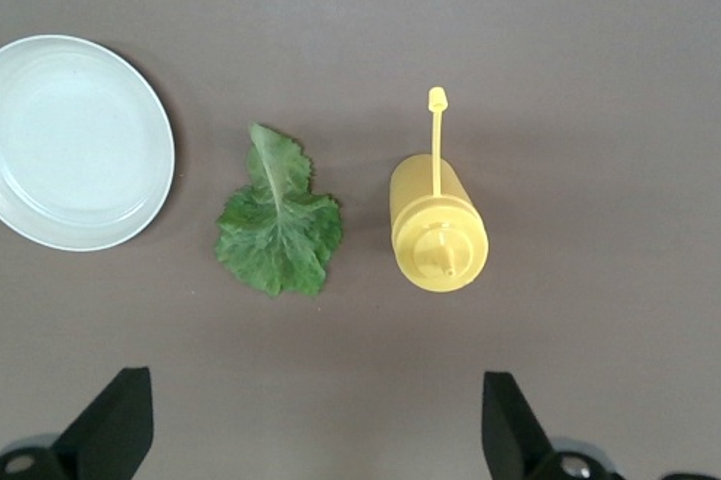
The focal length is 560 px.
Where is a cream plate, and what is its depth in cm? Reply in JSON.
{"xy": [67, 149], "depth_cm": 52.6}
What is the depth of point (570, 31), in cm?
48.9
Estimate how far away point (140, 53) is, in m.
0.506
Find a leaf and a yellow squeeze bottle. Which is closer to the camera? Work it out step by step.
Leaf: at (279, 230), depth ≈ 52.5 cm
Yellow squeeze bottle: at (438, 230), depth ≈ 36.1 cm
Comparison: 36.1 < 52.5
Answer: yellow squeeze bottle
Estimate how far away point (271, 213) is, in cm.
52.7
